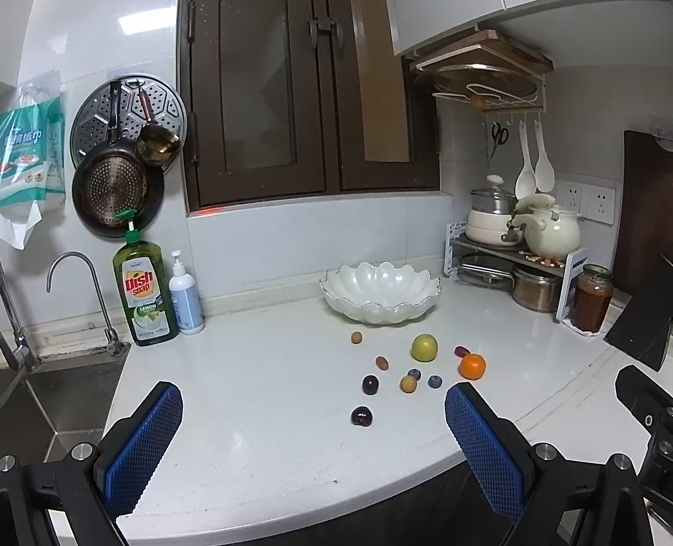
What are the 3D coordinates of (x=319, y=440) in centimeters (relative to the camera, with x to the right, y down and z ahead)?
(-1.9, 21.5, 36.9)

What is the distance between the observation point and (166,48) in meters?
0.522

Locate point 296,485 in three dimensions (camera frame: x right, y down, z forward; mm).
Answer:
(-42, 240, 301)

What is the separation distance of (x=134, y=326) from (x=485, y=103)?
1.008 m

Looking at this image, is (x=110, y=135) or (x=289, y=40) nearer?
(x=110, y=135)

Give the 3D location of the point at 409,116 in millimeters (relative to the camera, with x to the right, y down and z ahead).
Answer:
(230, -487, 885)

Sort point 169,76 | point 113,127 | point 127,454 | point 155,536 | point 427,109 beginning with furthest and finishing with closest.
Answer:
point 427,109, point 169,76, point 113,127, point 155,536, point 127,454

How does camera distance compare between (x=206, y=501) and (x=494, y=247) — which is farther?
(x=494, y=247)

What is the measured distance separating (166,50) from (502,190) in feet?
3.018

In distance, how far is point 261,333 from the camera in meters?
0.649

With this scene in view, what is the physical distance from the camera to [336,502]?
0.917 feet

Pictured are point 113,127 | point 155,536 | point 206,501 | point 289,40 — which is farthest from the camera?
point 289,40

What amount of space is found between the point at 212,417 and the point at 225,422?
2.4 cm

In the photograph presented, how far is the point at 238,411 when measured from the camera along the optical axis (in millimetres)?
421

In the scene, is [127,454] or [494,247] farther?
[494,247]

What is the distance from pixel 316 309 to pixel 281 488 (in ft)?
1.589

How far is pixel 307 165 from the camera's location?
0.810 meters

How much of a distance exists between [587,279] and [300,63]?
88.3cm

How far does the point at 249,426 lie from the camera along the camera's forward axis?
39.2 cm

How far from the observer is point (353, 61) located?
30.10 inches

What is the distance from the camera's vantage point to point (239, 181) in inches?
29.70

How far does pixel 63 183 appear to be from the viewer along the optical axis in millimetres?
510

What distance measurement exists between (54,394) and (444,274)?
1136 mm
